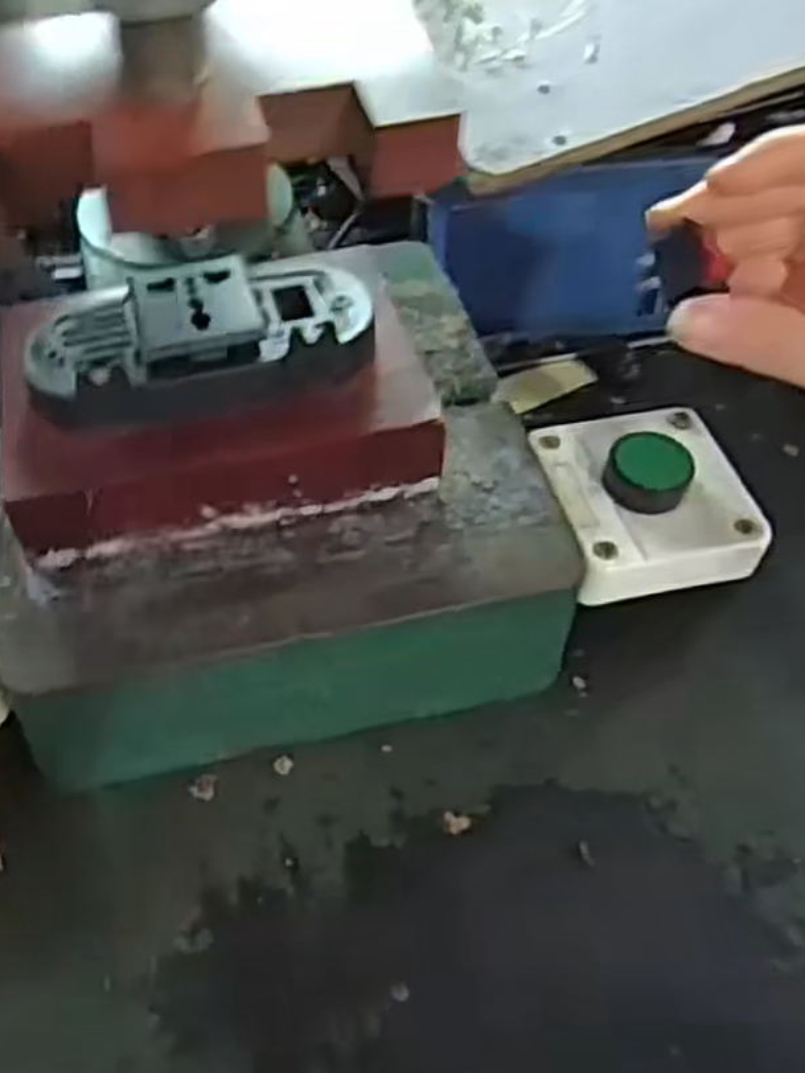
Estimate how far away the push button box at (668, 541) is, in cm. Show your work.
Opposite edges: (529, 434), (767, 548)
Actual size ~ 9.3 cm
Size in the image = sqrt((767 - 529)**2 + (548 - 434)**2) = 264 px
Focal length ~ 1040 px
Distance from the camera = focal length * actual size / size in the image = 1040 * 9.3 / 264 = 36.6 cm
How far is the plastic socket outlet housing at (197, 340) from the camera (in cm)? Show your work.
Opposite edges: (25, 374), (372, 305)
Actual size ~ 11.6 cm
Size in the image = sqrt((372 - 25)**2 + (374 - 305)**2) = 354 px
Distance from the camera = focal length * actual size / size in the image = 1040 * 11.6 / 354 = 34.1 cm
